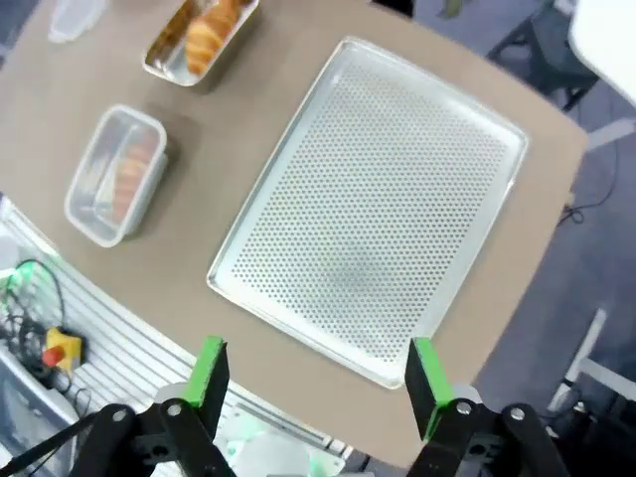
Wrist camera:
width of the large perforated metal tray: 30.9 cm
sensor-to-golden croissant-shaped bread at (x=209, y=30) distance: 44.4 cm
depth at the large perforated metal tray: 47.5 cm
